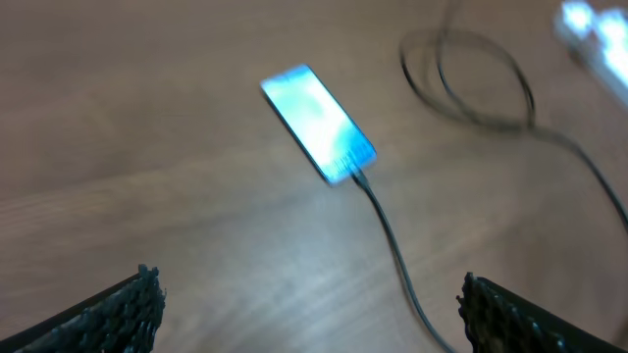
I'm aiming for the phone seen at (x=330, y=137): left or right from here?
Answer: Right
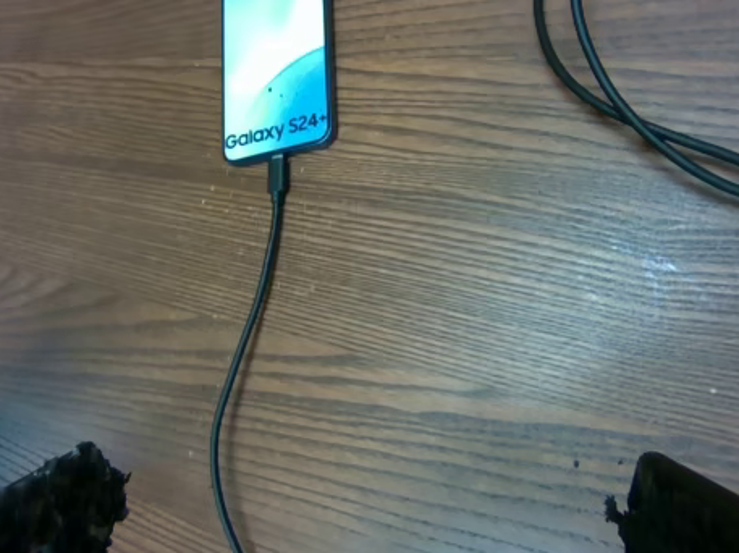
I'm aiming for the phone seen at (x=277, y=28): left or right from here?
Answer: Left
